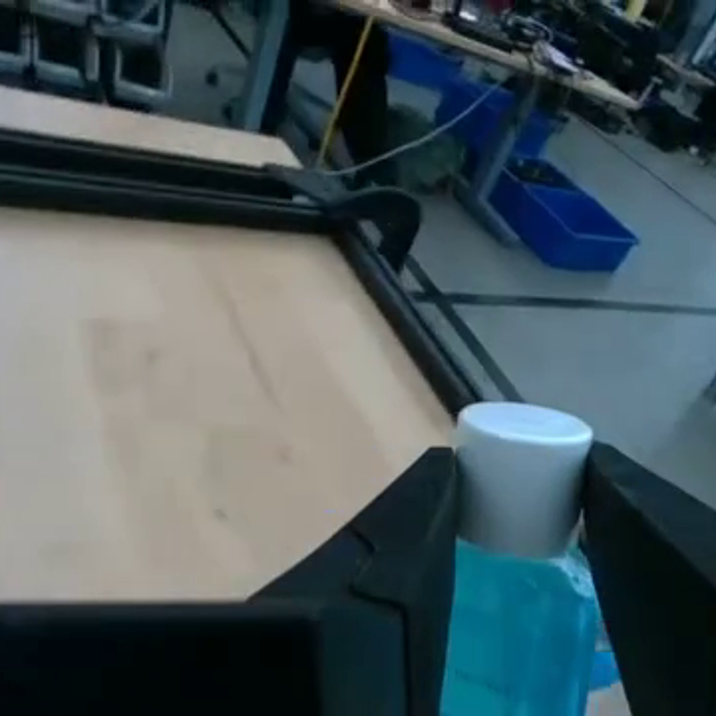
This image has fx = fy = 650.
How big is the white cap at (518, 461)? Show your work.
True size ≈ 2.4 cm
Edge pixels: (502, 550), (529, 405)
Size in pixels = √((529 − 502)² + (550 − 405)²) = 147 px
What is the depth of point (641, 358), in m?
2.606
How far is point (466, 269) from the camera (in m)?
2.571
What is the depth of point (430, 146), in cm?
284.3
